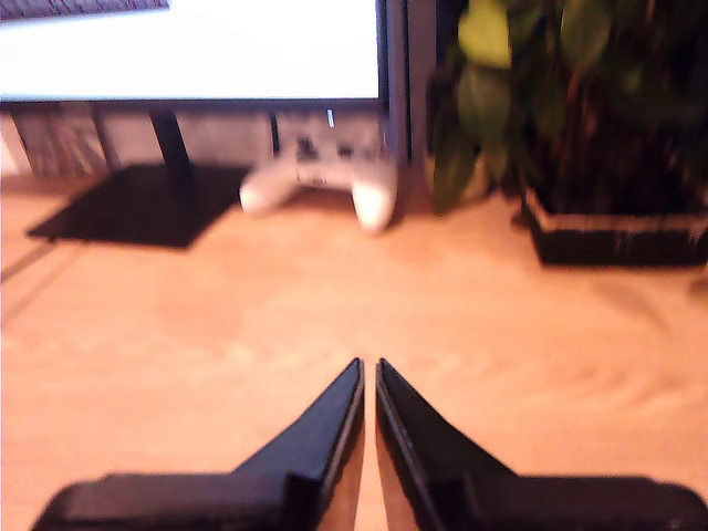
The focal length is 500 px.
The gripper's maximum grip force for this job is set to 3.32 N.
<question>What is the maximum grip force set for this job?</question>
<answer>The maximum grip force is 3.32 N.</answer>
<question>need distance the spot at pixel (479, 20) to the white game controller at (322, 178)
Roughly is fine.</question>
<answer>About 19 cm, straight-line.</answer>
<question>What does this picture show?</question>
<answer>A robot gripper's two dark jaws point across a wooden desk toward a monitor on a black stand, a white game controller and a leafy plant in a dark container.</answer>
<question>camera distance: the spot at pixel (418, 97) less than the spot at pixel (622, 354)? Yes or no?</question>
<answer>no</answer>
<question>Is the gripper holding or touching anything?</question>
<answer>No, there is nothing between its jaws.</answer>
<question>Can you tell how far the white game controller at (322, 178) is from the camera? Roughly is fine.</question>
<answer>About 47 cm from the camera.</answer>
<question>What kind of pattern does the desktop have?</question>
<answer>It has a light wood-grain pattern.</answer>
